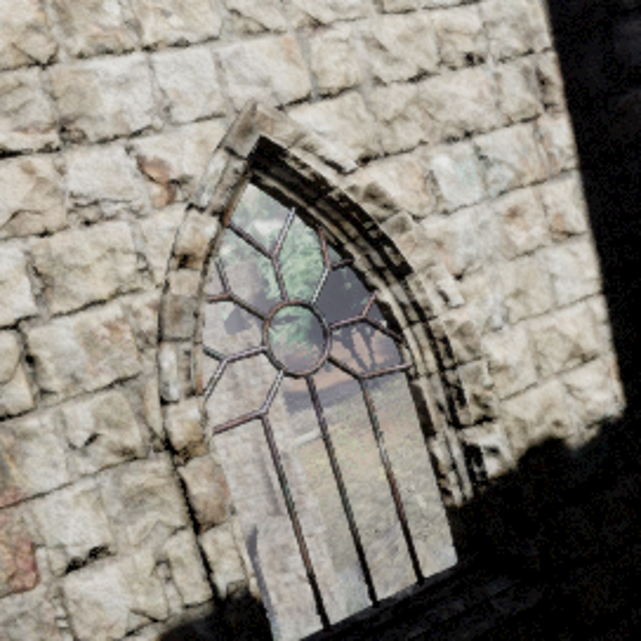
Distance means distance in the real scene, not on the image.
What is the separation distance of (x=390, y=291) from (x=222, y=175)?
1353 mm

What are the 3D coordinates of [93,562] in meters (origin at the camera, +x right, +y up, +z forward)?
(-1.13, -1.20, 3.53)

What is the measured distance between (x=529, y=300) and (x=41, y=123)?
10.8 feet

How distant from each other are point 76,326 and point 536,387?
10.0 feet

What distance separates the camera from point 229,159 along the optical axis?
4.25 meters

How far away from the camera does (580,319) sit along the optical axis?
18.2 ft

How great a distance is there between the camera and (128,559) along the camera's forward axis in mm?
3628

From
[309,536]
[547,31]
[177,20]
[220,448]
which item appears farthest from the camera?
[220,448]

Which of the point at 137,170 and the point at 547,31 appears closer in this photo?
the point at 137,170

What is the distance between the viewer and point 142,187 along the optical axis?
13.1 feet

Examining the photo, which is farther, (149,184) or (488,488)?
(488,488)

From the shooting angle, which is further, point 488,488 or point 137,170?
point 488,488

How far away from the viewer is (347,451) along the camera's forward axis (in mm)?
34375

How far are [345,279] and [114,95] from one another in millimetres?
41980

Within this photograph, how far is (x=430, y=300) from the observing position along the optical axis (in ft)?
15.9

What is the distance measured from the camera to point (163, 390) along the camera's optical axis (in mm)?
3794

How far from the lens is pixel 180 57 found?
4.22m

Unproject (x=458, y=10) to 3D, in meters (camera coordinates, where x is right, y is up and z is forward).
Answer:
(0.83, 1.97, 5.35)

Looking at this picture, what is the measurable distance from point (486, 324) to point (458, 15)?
2008 millimetres

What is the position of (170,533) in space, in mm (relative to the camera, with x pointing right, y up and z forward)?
(-781, -1112, 3770)

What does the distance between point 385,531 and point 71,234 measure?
26.7 metres

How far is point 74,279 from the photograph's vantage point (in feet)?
12.2

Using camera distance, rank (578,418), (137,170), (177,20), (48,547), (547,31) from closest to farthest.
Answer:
(48,547) < (137,170) < (177,20) < (578,418) < (547,31)
